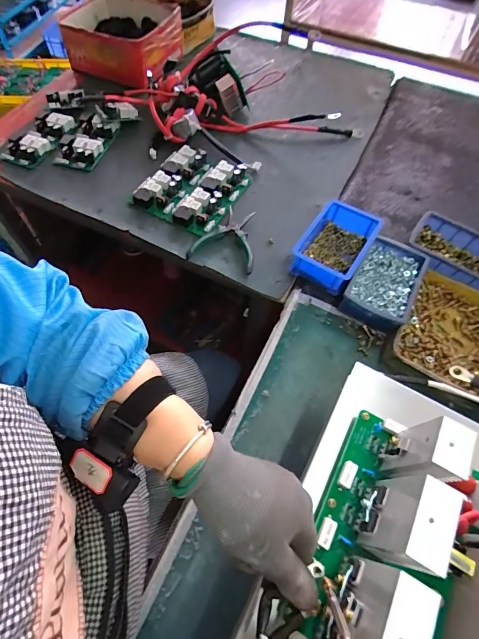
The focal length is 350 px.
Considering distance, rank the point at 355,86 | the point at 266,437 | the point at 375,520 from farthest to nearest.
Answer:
the point at 355,86
the point at 266,437
the point at 375,520

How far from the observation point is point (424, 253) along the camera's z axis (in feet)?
1.949

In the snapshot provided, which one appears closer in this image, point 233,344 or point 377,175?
point 377,175

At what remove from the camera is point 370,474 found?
1.119ft

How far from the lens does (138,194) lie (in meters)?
0.654

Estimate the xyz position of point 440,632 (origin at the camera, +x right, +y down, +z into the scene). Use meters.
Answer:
(0.151, 0.239, 0.293)

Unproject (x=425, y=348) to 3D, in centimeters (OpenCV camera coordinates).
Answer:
(26.8, 4.0, 54.8)

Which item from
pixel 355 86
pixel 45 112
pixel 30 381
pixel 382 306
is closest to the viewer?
pixel 30 381

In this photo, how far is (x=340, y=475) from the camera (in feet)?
1.106

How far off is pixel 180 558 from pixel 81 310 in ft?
1.041

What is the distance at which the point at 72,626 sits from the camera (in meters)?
0.226

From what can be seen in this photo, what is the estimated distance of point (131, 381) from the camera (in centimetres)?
27.2

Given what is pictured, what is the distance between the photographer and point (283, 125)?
0.788 m

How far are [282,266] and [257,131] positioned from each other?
1.225 ft

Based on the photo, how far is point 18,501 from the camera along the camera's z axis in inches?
6.77

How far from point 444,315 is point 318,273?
0.205m

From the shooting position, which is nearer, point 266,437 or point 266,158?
point 266,437

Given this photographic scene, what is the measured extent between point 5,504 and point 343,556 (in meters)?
0.269

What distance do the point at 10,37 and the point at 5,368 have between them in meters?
2.498

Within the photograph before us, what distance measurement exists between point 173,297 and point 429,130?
2.687 feet

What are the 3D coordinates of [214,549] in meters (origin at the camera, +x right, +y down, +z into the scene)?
(-0.031, 0.264, 0.412)

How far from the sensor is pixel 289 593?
0.271 metres

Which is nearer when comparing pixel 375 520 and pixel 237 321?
pixel 375 520
